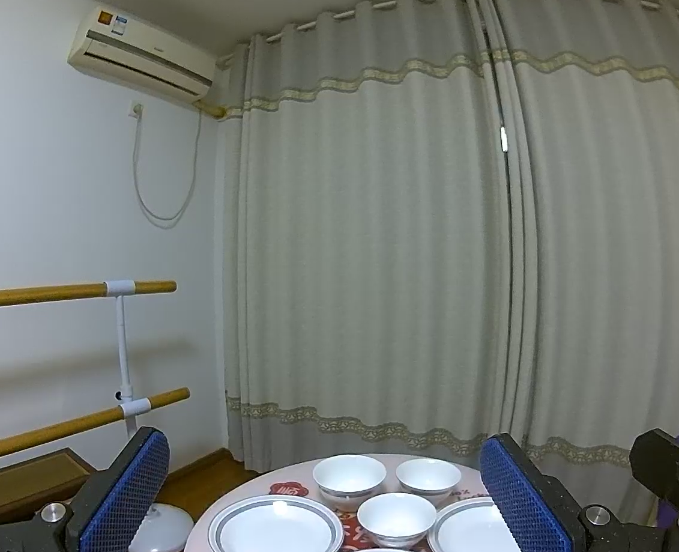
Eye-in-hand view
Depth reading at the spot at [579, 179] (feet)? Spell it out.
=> four feet
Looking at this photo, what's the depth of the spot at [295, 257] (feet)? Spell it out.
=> seven feet
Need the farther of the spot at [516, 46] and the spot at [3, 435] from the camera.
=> the spot at [516, 46]
